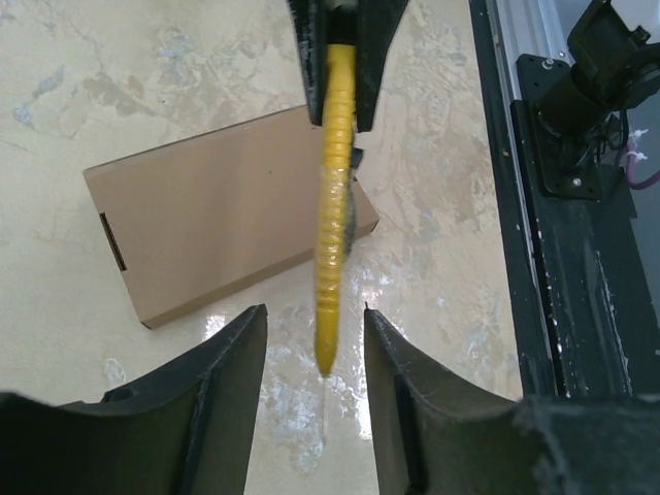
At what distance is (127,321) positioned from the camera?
30.5cm

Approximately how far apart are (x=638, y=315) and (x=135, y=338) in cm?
45.6

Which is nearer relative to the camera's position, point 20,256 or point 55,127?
point 20,256

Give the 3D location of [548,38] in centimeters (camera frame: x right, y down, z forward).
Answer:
(28.3, -28.3, 53.1)

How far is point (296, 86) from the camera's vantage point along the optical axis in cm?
42.2

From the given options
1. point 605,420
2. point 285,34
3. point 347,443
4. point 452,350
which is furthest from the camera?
point 285,34

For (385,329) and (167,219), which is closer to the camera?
(385,329)

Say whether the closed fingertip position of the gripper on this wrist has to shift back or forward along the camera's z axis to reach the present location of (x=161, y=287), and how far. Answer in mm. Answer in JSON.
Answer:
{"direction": "forward", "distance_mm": 139}

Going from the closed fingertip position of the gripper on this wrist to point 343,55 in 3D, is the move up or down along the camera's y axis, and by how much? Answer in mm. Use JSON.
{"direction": "up", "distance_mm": 84}

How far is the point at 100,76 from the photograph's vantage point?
0.381 meters

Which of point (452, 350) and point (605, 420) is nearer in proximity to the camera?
point (605, 420)

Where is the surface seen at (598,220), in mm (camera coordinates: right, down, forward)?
(280, -33, 425)

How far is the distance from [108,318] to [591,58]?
1.540 ft

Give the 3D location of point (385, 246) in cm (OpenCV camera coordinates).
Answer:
(4.5, -0.3, 37.2)

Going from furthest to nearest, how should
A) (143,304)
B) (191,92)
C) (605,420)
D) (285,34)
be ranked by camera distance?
(285,34)
(191,92)
(143,304)
(605,420)

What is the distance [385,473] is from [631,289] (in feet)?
1.393

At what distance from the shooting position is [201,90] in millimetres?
397

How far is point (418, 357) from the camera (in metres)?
0.097

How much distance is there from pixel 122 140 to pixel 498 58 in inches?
17.77

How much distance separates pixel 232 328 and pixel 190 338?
214 millimetres

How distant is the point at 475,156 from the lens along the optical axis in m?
0.436

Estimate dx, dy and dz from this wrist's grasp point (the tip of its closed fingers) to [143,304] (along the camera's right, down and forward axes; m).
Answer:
(-0.127, 0.014, 0.132)

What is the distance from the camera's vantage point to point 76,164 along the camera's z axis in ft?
1.126

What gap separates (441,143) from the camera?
0.432m

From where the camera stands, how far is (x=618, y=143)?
0.438 meters

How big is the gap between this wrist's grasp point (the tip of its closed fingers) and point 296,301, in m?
0.191

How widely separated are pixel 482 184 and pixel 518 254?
0.082m
